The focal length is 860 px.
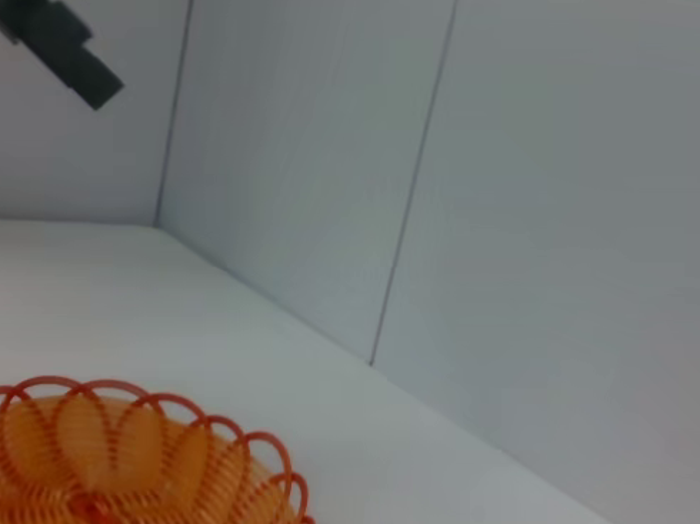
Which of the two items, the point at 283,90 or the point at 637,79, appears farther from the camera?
the point at 283,90

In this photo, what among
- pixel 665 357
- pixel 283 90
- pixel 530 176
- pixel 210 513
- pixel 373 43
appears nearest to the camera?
pixel 210 513

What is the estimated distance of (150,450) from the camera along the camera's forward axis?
42.9 centimetres

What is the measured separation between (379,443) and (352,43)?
1.021 ft

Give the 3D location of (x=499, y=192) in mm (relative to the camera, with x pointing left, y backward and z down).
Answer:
(-97, -556, -45)

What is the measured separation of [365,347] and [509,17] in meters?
0.271

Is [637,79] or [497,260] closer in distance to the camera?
[637,79]

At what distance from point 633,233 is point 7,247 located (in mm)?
543

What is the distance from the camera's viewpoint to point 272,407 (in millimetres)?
564

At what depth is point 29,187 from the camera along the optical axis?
0.852m

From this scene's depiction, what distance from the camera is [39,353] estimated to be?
572 mm

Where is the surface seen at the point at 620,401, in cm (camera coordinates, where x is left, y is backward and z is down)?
(-15.4, -49.1, 8.0)

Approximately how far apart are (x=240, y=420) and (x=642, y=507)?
0.239 meters

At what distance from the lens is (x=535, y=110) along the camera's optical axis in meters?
0.531

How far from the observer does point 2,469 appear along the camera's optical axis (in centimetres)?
38.9

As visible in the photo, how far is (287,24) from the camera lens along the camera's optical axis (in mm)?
739

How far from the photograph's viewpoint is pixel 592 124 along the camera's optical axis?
19.59 inches

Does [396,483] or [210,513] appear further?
[396,483]

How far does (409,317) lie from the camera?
24.82 inches

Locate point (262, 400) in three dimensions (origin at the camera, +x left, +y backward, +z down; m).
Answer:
(0.058, -0.571, 0.091)

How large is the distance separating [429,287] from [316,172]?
162mm

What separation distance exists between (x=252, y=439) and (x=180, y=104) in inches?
21.92

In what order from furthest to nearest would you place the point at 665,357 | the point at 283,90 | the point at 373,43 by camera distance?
the point at 283,90
the point at 373,43
the point at 665,357
